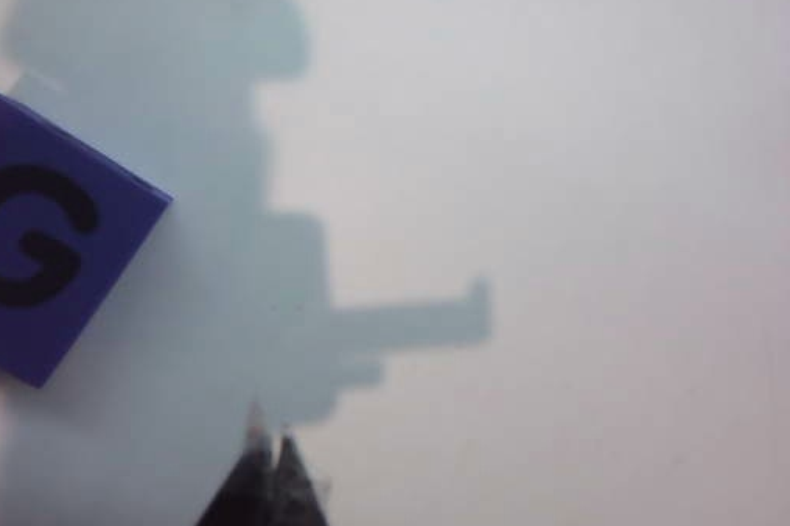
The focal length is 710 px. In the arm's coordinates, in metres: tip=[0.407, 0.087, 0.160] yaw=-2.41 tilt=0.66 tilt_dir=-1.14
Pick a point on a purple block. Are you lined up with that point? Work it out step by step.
Purple block: pixel (10, 227)
Where the gripper would land if it went straight down: (224, 323)
Offset right in the picture ≈ -0.051 m
Offset up in the picture ≈ 0.028 m
Picture right, in the arm's axes = (cos(yaw), sin(yaw)) = (cos(-2.41), sin(-2.41)) = (-0.744, -0.668)
Picture up, in the arm's axes = (-sin(yaw), cos(yaw)) = (0.668, -0.744)
Move = offset right × picture right + offset up × picture up = -0.051 × (-0.744, -0.668) + 0.028 × (0.668, -0.744) = (0.057, 0.013) m
Goal = tip + move = (0.407, 0.087) + (0.057, 0.013) = (0.464, 0.100) m
Length of the move = √(0.057² + 0.013²) = 0.058 m
Lined up (within 0.02 m)? 0.058 ≥ 0.02, so no
